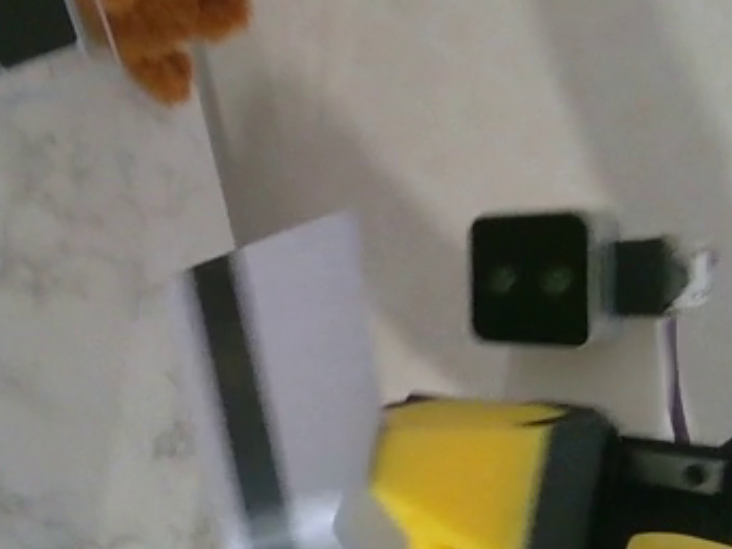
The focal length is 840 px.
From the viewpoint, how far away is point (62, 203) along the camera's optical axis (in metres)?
0.45

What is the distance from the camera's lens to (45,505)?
38.9 centimetres

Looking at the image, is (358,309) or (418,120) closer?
(358,309)

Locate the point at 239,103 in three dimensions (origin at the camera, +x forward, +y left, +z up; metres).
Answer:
(0.729, 0.112, 0.149)

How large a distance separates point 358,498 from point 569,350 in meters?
0.10

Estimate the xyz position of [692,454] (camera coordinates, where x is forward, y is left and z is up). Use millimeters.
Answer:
(228, -86, -48)

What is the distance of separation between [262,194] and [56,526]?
0.40 m

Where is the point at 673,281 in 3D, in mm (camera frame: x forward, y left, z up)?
(251, -88, -2)

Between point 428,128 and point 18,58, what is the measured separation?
0.41 m

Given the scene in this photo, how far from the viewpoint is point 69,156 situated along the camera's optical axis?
46.6cm

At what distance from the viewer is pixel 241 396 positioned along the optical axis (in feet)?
0.50

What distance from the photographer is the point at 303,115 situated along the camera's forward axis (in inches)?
28.12

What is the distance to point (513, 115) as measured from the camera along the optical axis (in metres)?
0.66

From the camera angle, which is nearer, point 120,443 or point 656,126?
point 120,443

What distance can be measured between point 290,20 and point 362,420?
583mm

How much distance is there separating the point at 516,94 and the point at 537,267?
1.409ft

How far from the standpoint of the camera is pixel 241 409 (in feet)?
0.50

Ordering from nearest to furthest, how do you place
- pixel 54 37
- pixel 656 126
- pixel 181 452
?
pixel 54 37 → pixel 181 452 → pixel 656 126

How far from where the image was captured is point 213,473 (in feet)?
0.48

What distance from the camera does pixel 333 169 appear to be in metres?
0.71

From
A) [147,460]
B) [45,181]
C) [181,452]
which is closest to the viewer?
[45,181]

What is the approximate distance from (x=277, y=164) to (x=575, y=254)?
1.655 feet

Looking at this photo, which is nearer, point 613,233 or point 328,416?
point 328,416
